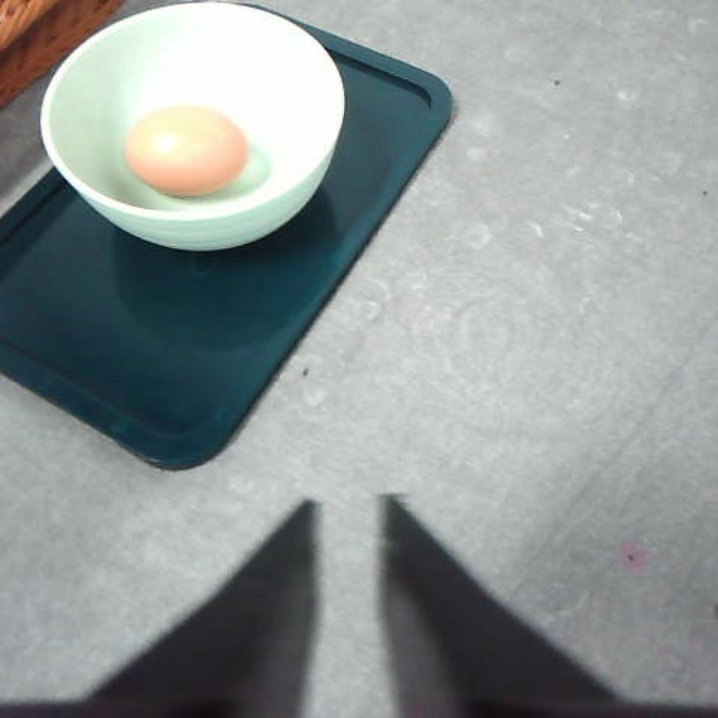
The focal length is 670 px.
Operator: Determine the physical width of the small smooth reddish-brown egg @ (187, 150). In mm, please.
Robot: 58mm
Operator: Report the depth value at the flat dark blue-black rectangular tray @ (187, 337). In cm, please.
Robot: 32cm
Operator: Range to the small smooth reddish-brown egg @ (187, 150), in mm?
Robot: 317mm
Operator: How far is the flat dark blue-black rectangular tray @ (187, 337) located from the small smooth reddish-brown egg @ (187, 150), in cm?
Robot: 9cm
